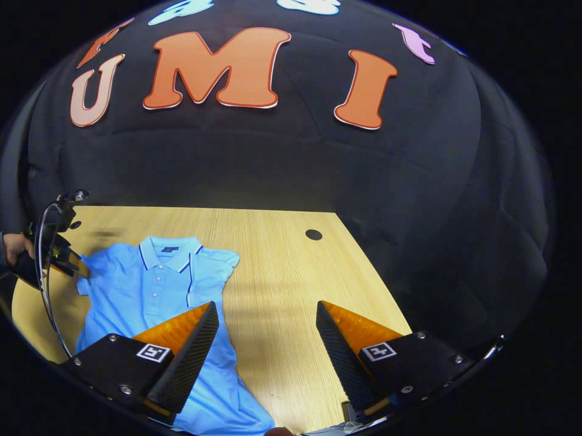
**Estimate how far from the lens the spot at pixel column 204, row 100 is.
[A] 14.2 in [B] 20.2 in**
A

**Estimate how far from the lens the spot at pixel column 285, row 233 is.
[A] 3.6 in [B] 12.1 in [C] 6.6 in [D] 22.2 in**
D

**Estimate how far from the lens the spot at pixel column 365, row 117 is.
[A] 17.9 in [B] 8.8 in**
A

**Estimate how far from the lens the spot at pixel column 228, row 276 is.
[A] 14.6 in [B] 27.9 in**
A

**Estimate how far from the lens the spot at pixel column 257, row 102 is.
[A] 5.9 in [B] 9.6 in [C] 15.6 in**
C

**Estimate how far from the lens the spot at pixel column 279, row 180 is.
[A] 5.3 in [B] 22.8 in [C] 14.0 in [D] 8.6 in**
B

